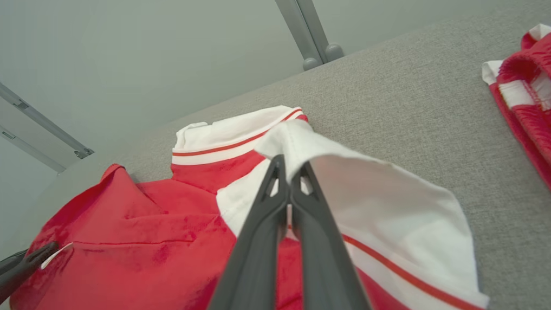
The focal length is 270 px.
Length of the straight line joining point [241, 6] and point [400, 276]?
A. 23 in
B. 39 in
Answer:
A
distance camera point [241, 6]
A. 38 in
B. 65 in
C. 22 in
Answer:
C
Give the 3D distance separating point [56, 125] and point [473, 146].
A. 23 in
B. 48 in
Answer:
B
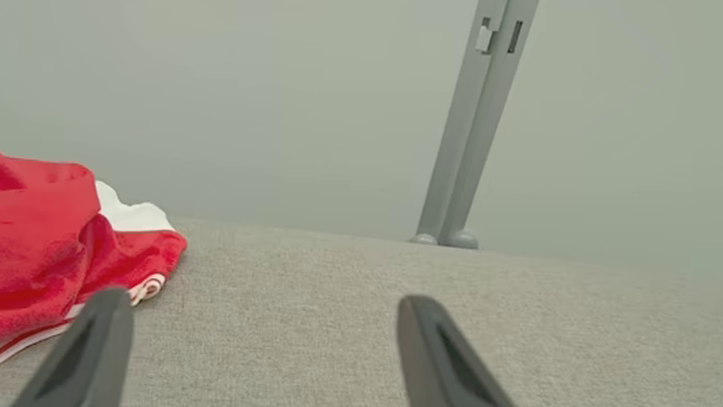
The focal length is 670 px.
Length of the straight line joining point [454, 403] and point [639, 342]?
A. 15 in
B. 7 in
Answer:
A
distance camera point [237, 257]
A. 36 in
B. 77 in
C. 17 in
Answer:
C
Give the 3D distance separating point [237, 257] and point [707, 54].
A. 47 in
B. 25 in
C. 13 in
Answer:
B
